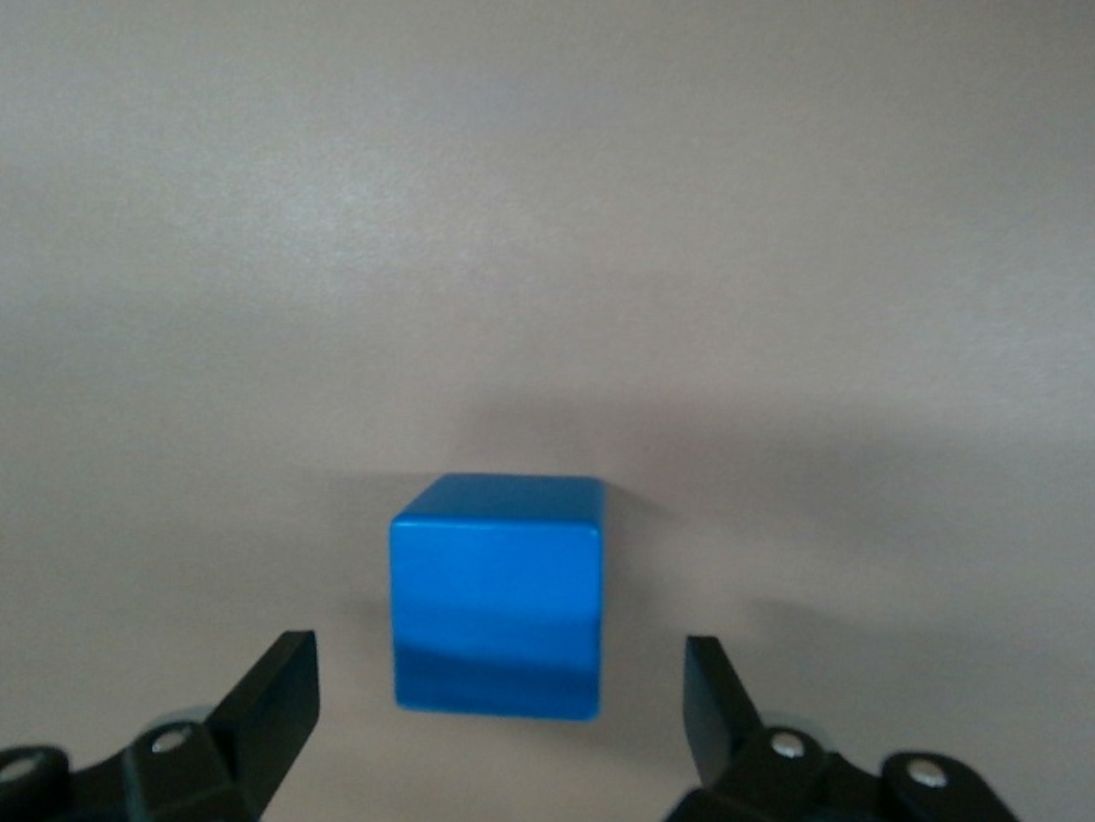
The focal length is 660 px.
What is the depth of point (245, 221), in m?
0.20
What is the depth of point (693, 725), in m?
0.14
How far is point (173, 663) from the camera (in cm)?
21.4
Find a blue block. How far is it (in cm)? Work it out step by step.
Position in the image: (500, 593)
Opposite edges: (391, 595), (603, 598)
Size in the image = √((603 - 391)² + (598 - 595)²) = 212 px
True size ≈ 4.8 cm
Depth = focal length · true size / size in the image = 660 · 4.8 / 212 = 14.9 cm
